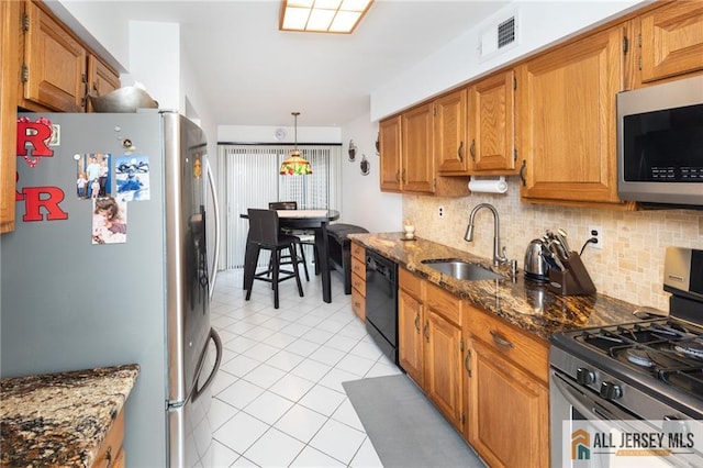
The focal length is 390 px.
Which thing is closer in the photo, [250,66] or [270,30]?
[270,30]

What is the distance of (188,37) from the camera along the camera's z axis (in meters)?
2.64

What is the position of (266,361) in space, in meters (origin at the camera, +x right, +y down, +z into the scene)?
(-0.70, 1.05, 3.19)

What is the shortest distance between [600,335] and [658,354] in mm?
175

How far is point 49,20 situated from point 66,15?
8 cm

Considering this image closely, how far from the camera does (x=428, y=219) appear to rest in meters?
3.78

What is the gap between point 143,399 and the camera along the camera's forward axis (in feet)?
4.57

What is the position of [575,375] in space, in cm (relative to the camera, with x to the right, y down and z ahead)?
(73, 46, 126)

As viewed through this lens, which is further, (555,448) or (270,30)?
(270,30)

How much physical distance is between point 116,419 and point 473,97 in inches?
96.2

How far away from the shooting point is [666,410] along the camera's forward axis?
986 mm

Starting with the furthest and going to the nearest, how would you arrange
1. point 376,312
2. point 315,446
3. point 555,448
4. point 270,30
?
1. point 376,312
2. point 270,30
3. point 315,446
4. point 555,448

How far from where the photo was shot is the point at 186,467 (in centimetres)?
147

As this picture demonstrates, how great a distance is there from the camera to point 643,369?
1.10m

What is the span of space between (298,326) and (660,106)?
11.2ft

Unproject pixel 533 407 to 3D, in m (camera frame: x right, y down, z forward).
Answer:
(0.70, 0.66, 1.48)

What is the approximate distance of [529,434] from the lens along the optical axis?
1.50 metres

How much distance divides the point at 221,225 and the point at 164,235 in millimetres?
5517

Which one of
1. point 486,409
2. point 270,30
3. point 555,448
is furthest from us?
point 270,30

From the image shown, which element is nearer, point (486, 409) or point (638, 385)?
point (638, 385)

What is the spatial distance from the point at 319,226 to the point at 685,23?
13.3 feet

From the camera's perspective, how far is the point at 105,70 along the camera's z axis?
2199 millimetres

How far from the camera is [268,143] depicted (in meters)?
6.81
